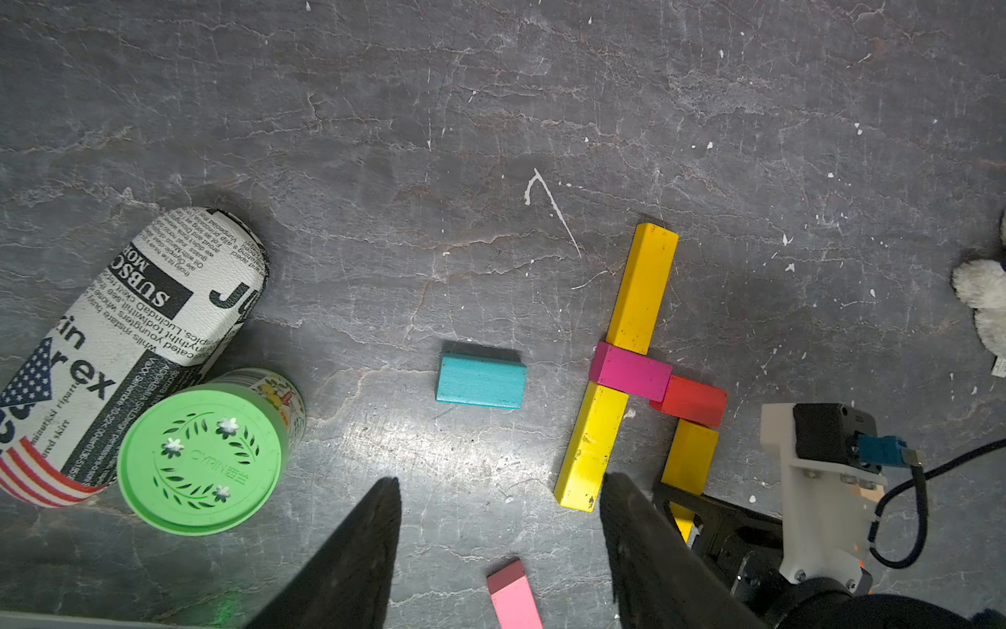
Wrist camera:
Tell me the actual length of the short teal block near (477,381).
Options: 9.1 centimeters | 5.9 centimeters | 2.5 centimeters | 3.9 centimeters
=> 5.9 centimeters
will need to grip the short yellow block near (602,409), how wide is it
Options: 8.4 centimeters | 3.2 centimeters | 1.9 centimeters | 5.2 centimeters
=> 3.2 centimeters
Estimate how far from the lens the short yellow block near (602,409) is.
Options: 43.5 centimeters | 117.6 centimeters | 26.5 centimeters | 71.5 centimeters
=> 26.5 centimeters
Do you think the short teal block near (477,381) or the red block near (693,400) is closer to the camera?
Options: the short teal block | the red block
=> the short teal block
